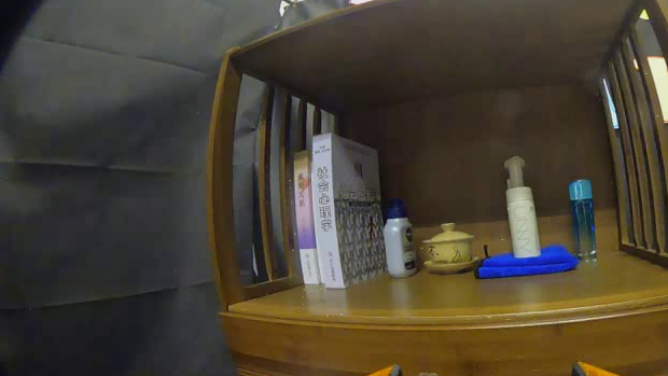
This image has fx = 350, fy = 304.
[INFO] distance from camera to the blue cloth @ x=540, y=264: 37.4 cm
[INFO] depth order the white bottle @ x=399, y=241 vs the cabinet @ x=473, y=358 - farther: the white bottle
[INFO] the pump bottle @ x=522, y=212 ↔ the white bottle @ x=399, y=241 distance: 19.2 cm
[INFO] est. distance the blue-capped bottle @ x=582, y=217 to pixel x=470, y=42: 33.3 cm
[INFO] further back: the pump bottle @ x=522, y=212 or pixel x=624, y=372: the pump bottle @ x=522, y=212
[INFO] shallower of the small lidded pot @ x=449, y=249 and pixel x=253, y=31: the small lidded pot @ x=449, y=249
[INFO] point-to-point distance the small lidded pot @ x=449, y=249–the cabinet @ x=473, y=358: 25.2 cm
[INFO] camera-to-pixel x=589, y=121 distance: 49.1 cm
